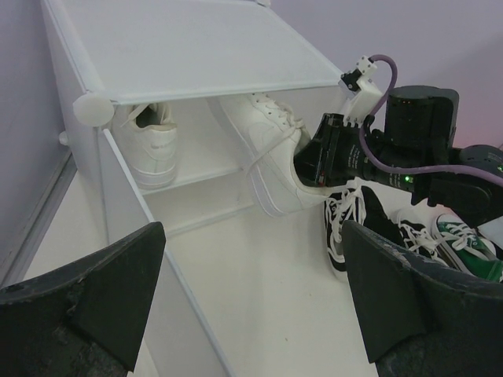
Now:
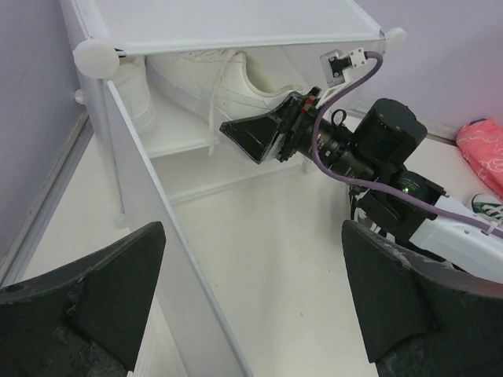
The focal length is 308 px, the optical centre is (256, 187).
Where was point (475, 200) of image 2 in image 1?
[440, 220]
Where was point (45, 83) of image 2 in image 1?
[31, 127]
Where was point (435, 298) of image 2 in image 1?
on the gripper
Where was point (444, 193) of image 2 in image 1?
moved
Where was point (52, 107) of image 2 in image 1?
[36, 148]
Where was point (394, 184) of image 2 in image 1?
moved
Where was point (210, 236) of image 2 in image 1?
[194, 268]
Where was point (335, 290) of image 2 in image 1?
[316, 314]
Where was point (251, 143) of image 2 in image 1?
moved
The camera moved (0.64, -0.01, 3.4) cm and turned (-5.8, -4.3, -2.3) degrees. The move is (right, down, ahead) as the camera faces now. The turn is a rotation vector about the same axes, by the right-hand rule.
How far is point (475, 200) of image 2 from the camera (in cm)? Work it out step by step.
Same point in image 1: (440, 220)
Lens distortion: small
Corrected for the turn = (440, 220) rotated by (5.8, 4.3, 2.3) degrees = (470, 198)
Parallax in x = 470 - 475 = -5 px, too small to triangulate
Depth ~ 75.4 cm
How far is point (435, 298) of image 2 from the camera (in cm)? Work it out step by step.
Same point in image 1: it moves with the camera, so can't triangulate
Depth ~ 7.2 cm
